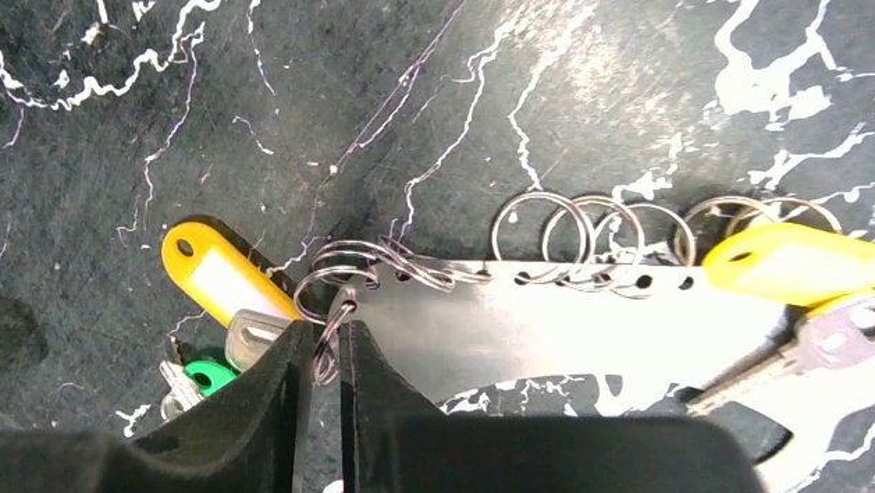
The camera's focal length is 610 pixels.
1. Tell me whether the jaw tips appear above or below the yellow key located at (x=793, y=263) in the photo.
below
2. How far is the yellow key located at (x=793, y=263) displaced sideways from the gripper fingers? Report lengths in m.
0.104 m right
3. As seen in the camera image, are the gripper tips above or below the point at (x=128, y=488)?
above
